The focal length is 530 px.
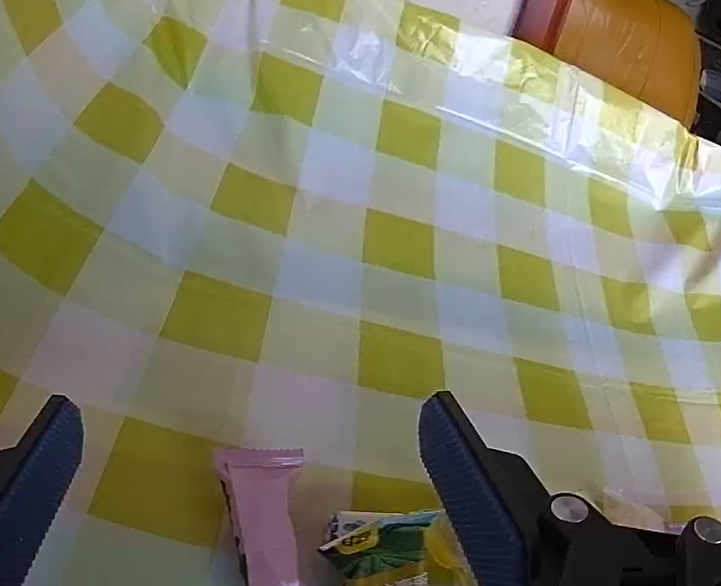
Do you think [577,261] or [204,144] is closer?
[204,144]

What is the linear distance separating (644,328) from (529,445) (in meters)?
0.206

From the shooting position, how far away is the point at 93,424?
215 mm

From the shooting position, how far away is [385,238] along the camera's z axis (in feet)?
1.287

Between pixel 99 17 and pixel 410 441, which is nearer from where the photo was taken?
pixel 410 441

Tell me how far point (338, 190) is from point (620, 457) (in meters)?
0.283

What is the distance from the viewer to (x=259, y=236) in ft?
1.145

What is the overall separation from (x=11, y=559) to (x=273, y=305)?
0.831 ft

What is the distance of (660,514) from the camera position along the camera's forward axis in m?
0.283

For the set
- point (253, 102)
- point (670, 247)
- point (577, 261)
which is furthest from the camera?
point (670, 247)

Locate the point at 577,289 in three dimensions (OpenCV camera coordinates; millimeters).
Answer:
(186, -1, 425)

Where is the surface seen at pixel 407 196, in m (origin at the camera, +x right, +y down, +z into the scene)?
(0.039, -0.076, 0.420)

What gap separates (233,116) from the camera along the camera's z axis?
392 millimetres

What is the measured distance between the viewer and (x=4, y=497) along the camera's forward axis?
6.6cm

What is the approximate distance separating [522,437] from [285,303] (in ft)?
0.544

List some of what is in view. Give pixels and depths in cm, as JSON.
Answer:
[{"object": "pink packet", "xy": [273, 546], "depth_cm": 18.0}, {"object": "green pea packet", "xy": [381, 584], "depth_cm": 18.1}]

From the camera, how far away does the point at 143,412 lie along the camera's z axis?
0.758 feet

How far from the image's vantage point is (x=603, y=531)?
7.2cm
